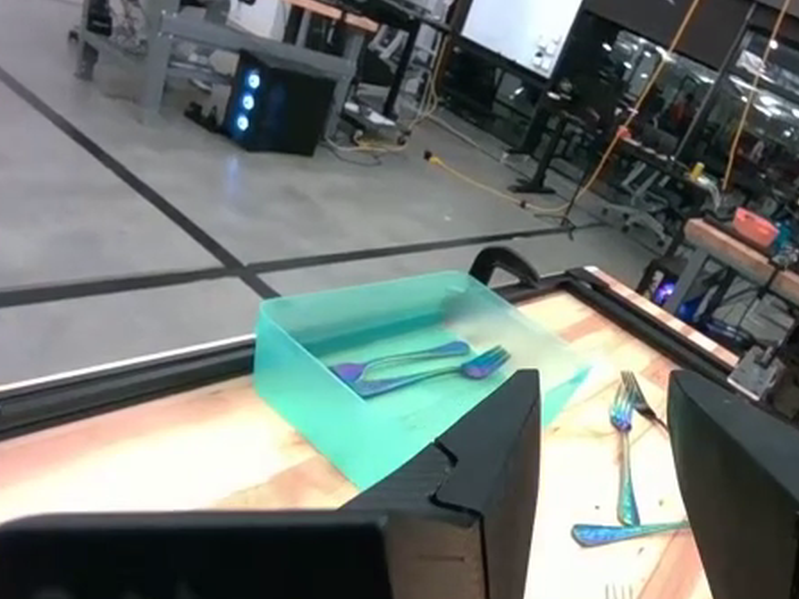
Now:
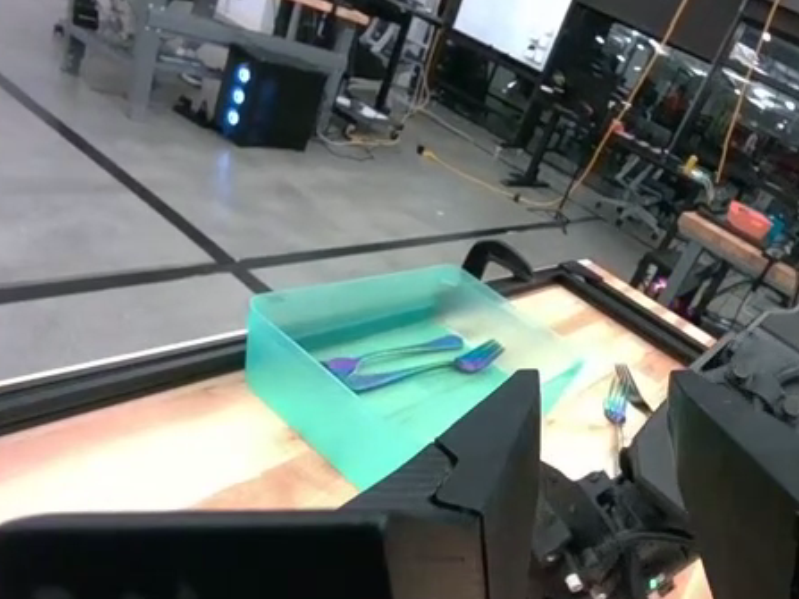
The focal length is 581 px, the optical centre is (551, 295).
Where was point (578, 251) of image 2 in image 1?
[584, 257]
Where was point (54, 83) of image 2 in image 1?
[67, 88]
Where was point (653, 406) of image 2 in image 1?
[658, 413]
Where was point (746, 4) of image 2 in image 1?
[753, 12]
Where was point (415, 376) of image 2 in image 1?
[422, 381]
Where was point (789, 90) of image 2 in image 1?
[795, 97]
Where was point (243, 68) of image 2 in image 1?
[253, 74]
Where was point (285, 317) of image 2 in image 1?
[293, 322]
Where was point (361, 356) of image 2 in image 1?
[369, 362]
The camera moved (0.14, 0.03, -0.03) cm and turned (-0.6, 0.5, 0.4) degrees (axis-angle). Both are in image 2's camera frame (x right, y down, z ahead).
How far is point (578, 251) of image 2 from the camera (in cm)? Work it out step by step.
Match in image 1: (584, 257)
Lens distortion: small
Corrected for the turn = (584, 257) rotated by (0.6, -0.5, -0.4) degrees = (579, 251)
Disparity in x = 579 − 578 = 1 px, too small to triangulate
Estimated depth ≈ 366.7 cm
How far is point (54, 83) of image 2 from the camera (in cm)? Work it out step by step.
Match in image 1: (67, 88)
Lens distortion: small
Corrected for the turn = (67, 88) rotated by (0.6, -0.5, -0.4) degrees = (55, 83)
Disparity in x = 55 − 54 = 1 px, too small to triangulate
Estimated depth ≈ 277.0 cm
